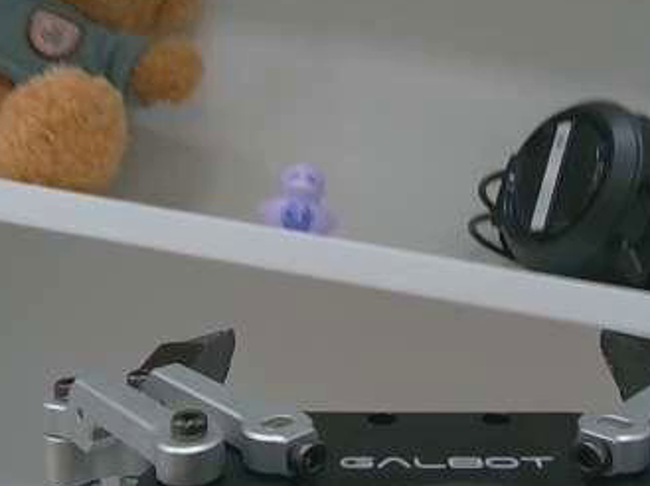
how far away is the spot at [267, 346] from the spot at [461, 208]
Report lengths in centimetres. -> 17.7 centimetres
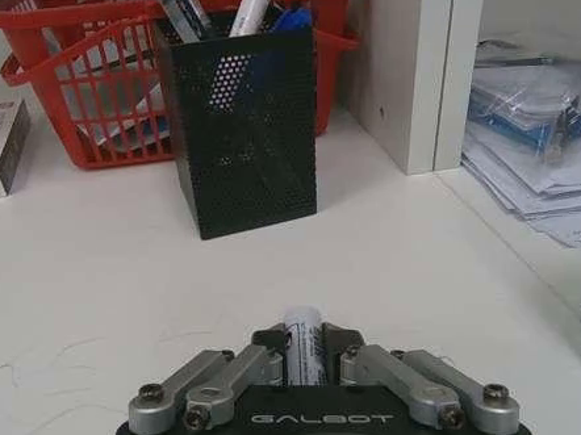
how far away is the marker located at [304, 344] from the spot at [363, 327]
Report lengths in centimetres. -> 4.9 centimetres
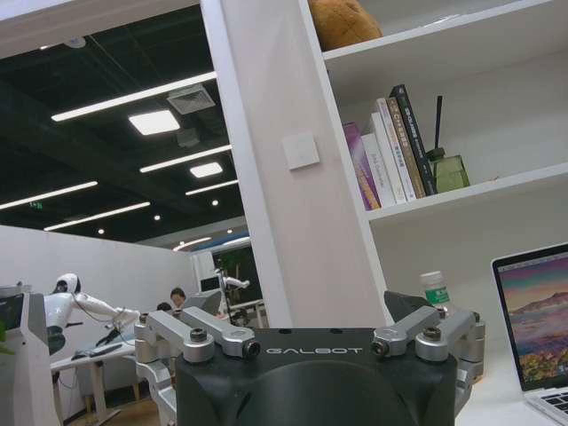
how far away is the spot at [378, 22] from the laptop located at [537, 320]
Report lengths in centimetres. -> 84.3 centimetres
